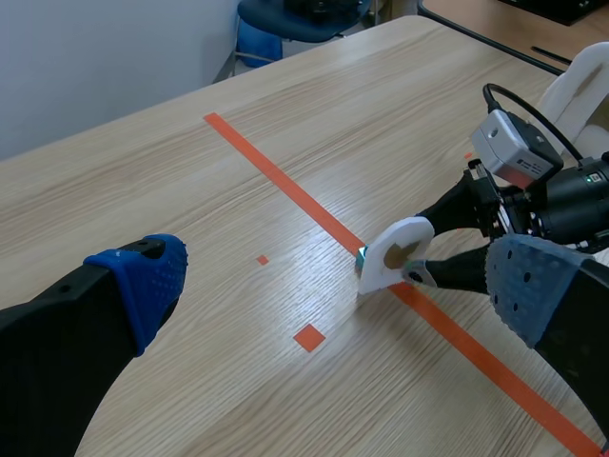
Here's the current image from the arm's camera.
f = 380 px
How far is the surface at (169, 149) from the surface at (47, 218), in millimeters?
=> 152 millimeters
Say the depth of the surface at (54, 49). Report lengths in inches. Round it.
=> 32 inches
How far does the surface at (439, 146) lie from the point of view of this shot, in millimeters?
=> 491 millimeters
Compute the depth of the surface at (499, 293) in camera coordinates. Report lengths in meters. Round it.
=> 0.10 meters
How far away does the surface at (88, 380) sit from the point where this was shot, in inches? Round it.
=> 3 inches
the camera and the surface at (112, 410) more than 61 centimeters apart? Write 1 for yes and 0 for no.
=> 0
